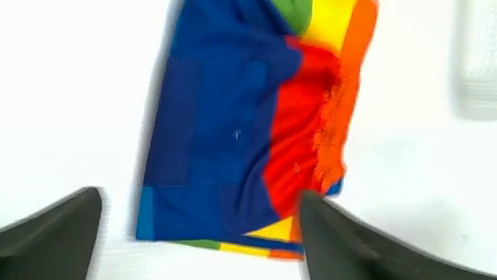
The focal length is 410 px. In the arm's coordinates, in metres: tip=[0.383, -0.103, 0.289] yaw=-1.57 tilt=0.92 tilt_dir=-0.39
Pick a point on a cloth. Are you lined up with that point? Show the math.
Cloth: pixel (274, 29)
Where the gripper would land if lowered vertically: (84, 155)
Gap right in the picture ≈ 0.190 m
Gap up in the picture ≈ 0.131 m
Picture right, in the arm's axes = (cos(yaw), sin(yaw)) = (cos(-1.57), sin(-1.57)) = (0.001, -1.000)
Picture up, in the arm's axes = (-sin(yaw), cos(yaw)) = (1.000, 0.001)
Move = gap right × picture right + gap up × picture up = 0.190 × (0.001, -1.000) + 0.131 × (1.000, 0.001) = (0.131, -0.190) m
New position = tip + move = (0.383, -0.103) + (0.131, -0.190) = (0.514, -0.293) m
Length of the move = √(0.131² + (-0.190)²) = 0.231 m
Lined up (within 0.02 m)? 0.231 ≥ 0.02, so no
